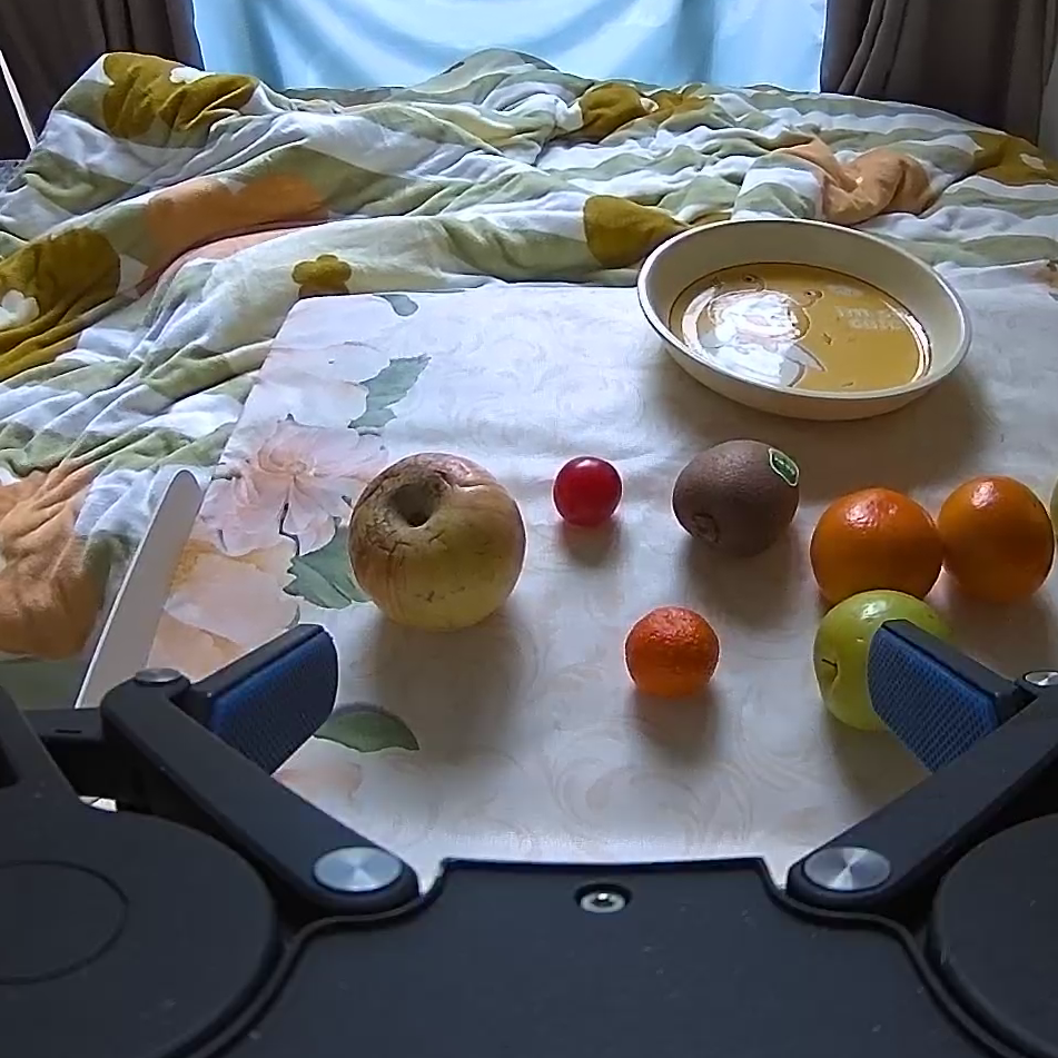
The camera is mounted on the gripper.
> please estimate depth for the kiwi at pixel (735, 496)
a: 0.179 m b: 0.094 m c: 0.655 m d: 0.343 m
d
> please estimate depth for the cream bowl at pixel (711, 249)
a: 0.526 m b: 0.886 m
a
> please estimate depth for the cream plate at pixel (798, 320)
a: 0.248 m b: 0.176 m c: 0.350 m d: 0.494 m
d
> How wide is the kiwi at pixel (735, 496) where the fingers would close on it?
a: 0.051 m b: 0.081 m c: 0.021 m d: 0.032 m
a
